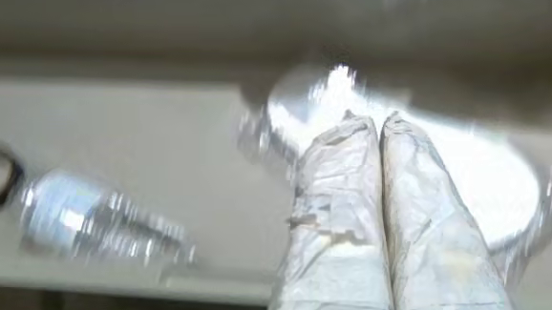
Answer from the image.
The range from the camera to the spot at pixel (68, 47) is 68.6 centimeters.
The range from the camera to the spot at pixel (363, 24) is 59.0 centimeters.
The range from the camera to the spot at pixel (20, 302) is 39.5 centimeters.
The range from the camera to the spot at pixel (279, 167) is 60.6 centimeters.
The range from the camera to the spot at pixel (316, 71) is 61.6 centimeters.
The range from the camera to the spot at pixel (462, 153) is 53.8 centimeters.
